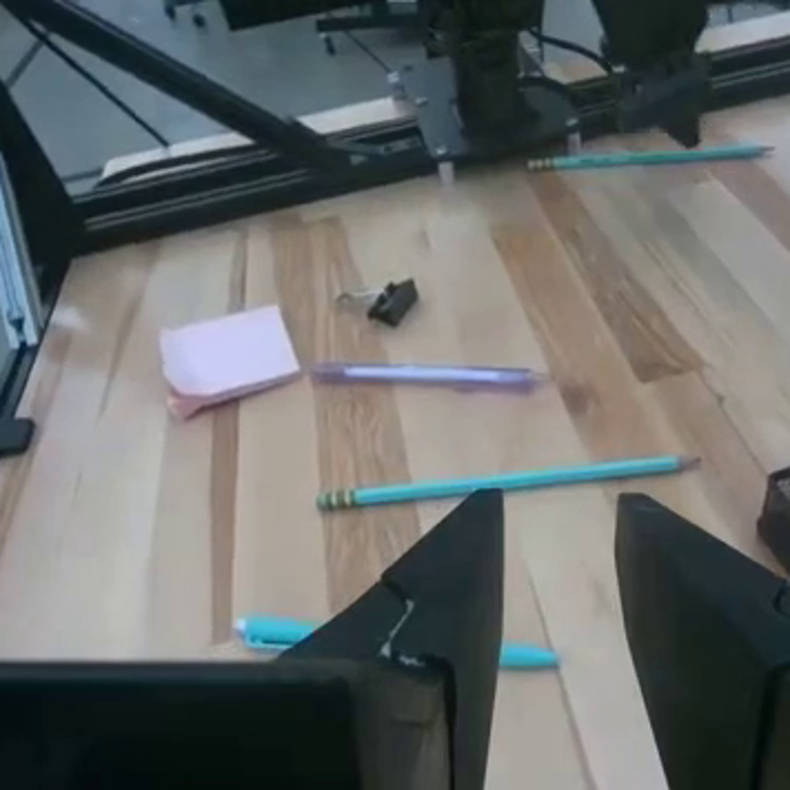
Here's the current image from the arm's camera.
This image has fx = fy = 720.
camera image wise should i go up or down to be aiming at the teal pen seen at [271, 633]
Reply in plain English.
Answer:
Shift down, then it points at the teal pen seen at [271, 633].
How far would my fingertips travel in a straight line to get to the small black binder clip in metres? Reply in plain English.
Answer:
About 0.357 m from the small black binder clip.
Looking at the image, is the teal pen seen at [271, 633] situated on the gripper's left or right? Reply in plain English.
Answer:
I'd say left.
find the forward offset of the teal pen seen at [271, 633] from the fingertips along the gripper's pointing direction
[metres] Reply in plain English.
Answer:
Looks like 0.153 m.
